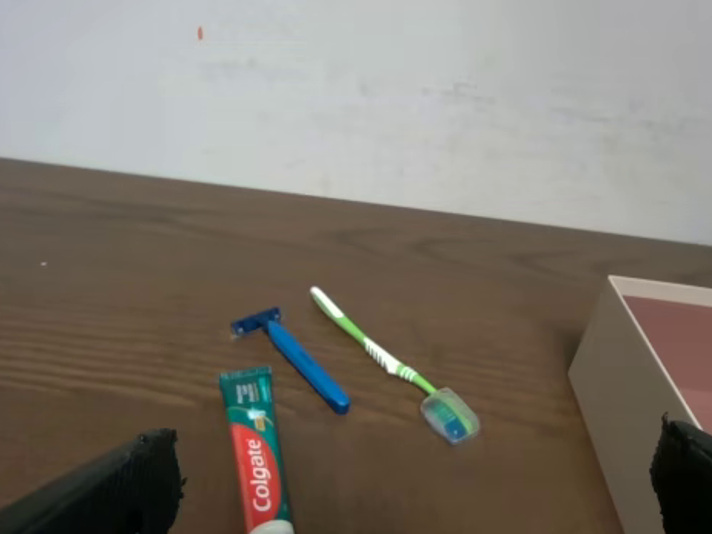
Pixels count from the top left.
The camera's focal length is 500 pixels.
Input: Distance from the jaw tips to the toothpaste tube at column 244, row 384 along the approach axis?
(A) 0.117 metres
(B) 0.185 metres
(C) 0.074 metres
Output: B
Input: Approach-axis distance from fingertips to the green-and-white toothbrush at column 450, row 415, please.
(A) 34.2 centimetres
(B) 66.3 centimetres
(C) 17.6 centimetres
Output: C
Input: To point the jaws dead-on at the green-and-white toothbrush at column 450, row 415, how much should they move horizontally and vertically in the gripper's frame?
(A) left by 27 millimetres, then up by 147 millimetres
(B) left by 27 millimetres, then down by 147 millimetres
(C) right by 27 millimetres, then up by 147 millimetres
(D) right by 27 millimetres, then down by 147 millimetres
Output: D
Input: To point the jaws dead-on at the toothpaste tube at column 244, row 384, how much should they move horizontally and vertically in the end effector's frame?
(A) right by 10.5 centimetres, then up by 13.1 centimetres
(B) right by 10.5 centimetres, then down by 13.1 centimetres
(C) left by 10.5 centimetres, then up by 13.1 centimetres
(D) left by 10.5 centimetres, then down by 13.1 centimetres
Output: D
